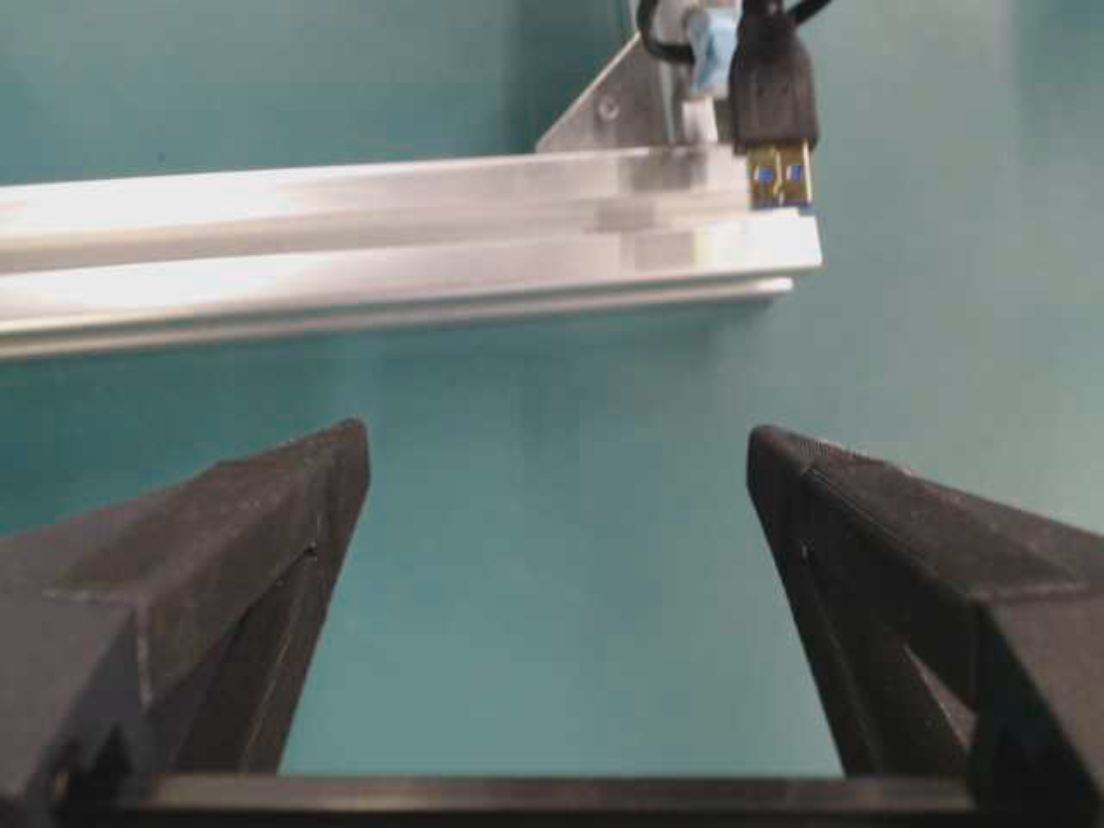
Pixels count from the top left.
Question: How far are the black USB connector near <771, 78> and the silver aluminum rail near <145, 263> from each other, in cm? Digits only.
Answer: 13.4

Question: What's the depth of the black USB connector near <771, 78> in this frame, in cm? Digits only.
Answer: 21.6

